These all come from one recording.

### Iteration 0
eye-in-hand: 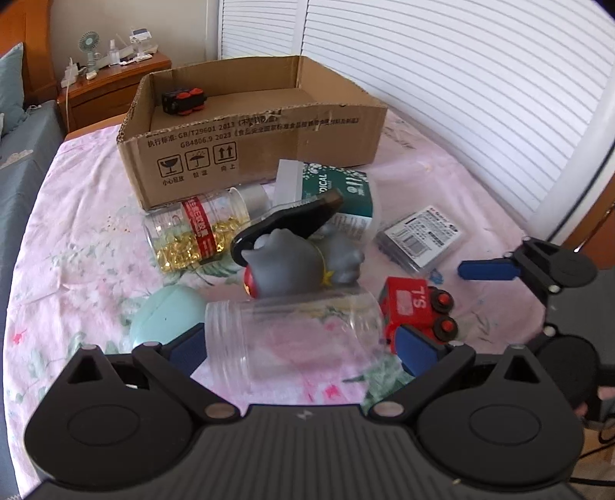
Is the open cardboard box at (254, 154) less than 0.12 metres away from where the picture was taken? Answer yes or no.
no

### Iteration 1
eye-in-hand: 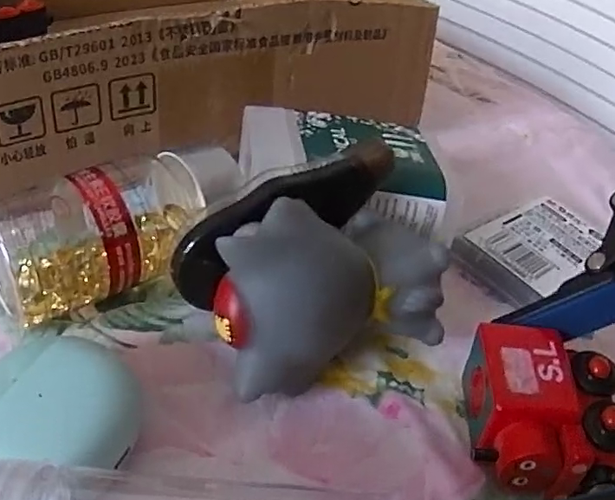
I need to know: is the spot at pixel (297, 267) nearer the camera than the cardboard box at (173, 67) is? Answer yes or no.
yes

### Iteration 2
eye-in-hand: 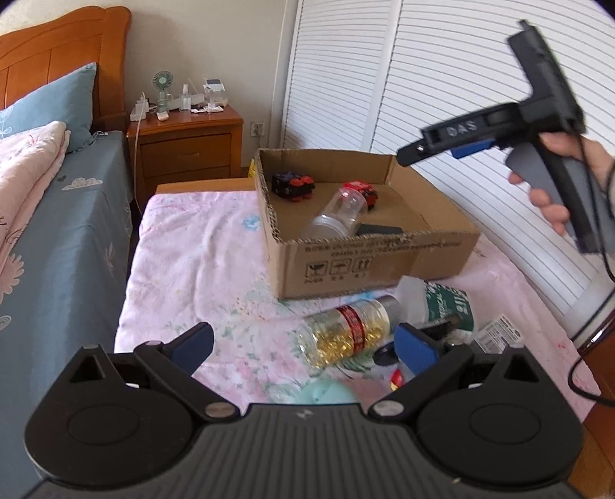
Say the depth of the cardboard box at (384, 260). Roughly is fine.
about 0.28 metres

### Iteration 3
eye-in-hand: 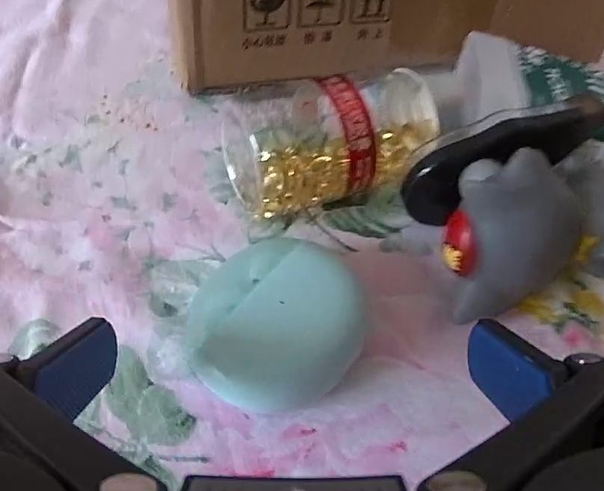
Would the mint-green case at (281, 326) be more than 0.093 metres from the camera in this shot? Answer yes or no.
yes
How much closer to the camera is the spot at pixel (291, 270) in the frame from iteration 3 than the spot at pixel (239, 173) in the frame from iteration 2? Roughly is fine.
1.02 metres
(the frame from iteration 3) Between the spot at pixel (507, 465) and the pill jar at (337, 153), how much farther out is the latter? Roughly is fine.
about 0.12 metres
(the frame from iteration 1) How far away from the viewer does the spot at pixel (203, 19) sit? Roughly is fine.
about 0.25 metres
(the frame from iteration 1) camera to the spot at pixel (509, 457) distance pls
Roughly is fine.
about 0.17 metres
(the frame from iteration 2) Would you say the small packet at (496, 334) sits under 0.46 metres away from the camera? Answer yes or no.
yes
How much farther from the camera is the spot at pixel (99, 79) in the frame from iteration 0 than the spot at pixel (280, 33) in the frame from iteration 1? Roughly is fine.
0.41 metres
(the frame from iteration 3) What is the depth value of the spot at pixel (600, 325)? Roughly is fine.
about 0.19 metres
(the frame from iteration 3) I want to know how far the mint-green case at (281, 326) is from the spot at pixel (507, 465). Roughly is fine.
about 0.10 metres
